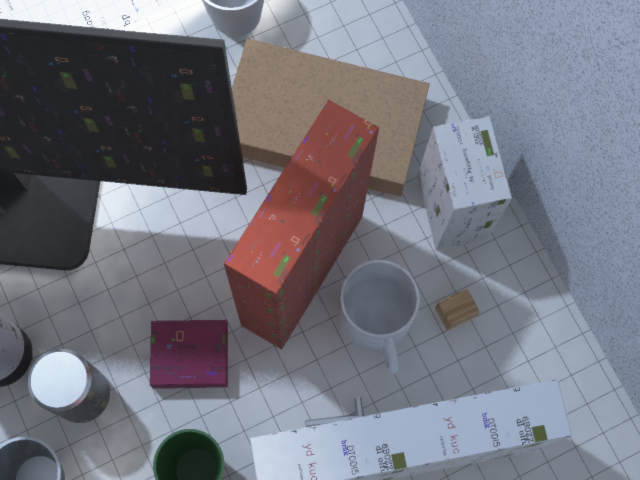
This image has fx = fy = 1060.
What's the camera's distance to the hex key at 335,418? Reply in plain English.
Close to 1.2 meters.
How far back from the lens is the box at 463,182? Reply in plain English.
Its depth is about 1.1 meters.
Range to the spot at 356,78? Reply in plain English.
1.3 meters or so.
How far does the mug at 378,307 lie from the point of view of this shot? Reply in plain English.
1.3 meters, roughly.
